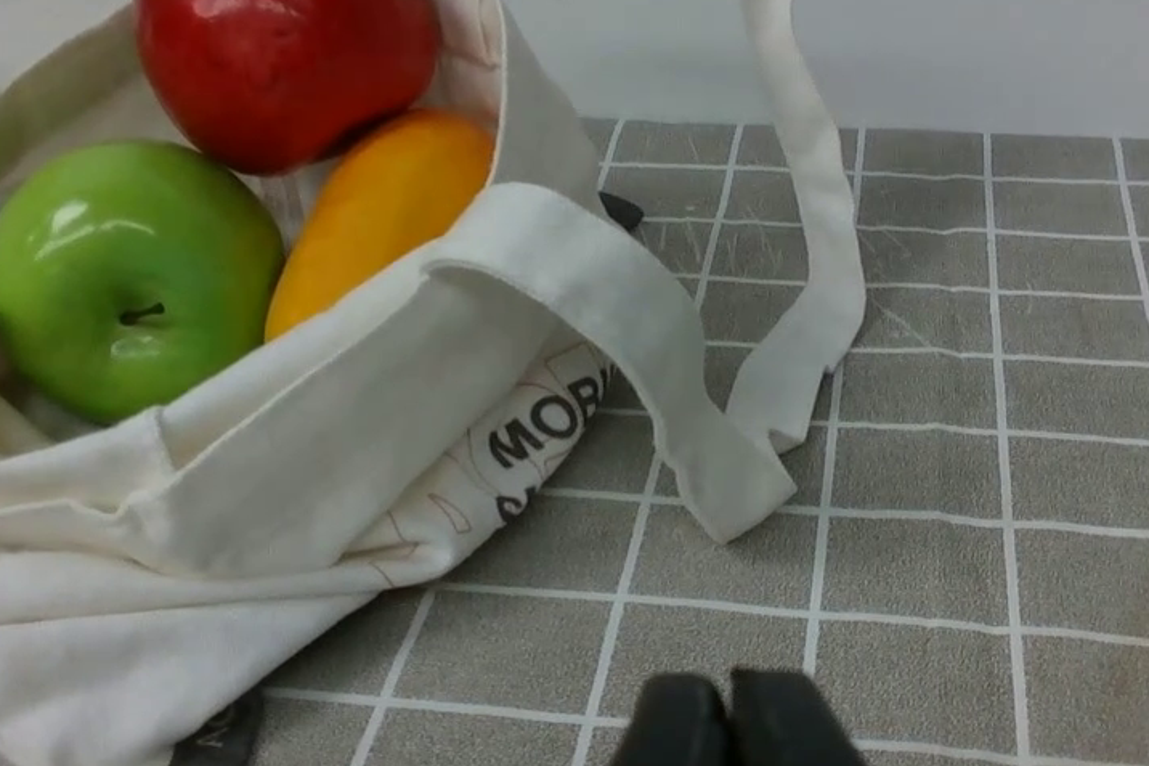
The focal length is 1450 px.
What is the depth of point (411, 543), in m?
0.35
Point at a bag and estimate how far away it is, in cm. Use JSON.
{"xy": [169, 540], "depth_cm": 32.1}
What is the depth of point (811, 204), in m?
0.49
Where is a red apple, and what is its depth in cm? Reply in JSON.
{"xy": [289, 34], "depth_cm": 38.7}
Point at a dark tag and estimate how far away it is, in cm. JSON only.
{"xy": [211, 757], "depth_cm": 31.6}
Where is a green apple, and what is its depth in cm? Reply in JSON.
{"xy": [132, 262], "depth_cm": 38.1}
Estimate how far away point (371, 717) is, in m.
0.33
